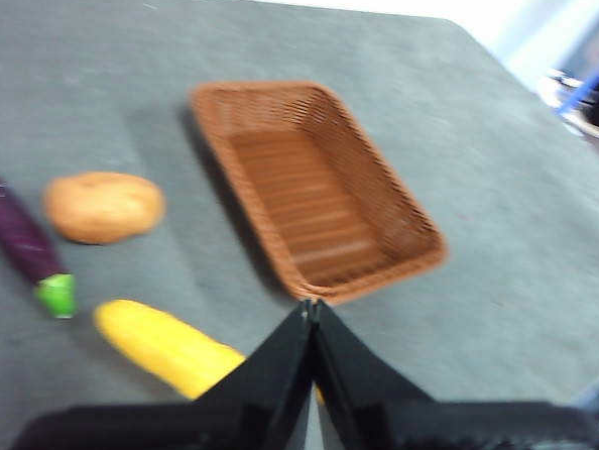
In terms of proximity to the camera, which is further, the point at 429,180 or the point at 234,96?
the point at 429,180

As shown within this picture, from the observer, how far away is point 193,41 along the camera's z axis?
2.203 feet

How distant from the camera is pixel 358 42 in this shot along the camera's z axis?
85.5cm

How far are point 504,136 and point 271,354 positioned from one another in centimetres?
83.1

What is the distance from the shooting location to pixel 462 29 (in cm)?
108.6

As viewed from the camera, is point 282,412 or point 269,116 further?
point 269,116

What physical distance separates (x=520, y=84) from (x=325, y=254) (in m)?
0.760

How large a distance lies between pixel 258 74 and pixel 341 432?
65.1 centimetres

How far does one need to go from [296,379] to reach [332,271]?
38.5 cm

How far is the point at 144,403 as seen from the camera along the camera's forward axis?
1.140 feet

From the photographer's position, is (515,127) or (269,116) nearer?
(269,116)

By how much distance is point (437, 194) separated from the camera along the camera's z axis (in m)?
0.636

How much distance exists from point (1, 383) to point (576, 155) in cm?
94.0

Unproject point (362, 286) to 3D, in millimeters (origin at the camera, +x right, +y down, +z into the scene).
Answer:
(57, 55, 409)

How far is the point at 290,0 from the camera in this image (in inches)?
33.66

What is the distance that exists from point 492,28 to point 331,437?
51.07 inches

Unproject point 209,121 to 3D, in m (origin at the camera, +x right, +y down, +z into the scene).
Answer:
(-0.094, -0.108, 0.481)

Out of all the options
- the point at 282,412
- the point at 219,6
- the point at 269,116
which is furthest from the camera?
the point at 219,6

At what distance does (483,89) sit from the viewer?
0.912 m

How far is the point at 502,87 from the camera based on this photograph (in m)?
0.952

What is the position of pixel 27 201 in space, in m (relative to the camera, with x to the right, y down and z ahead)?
(-0.245, -0.021, 0.423)

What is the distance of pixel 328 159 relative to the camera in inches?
23.31

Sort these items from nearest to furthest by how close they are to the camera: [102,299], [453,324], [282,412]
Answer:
[282,412], [102,299], [453,324]
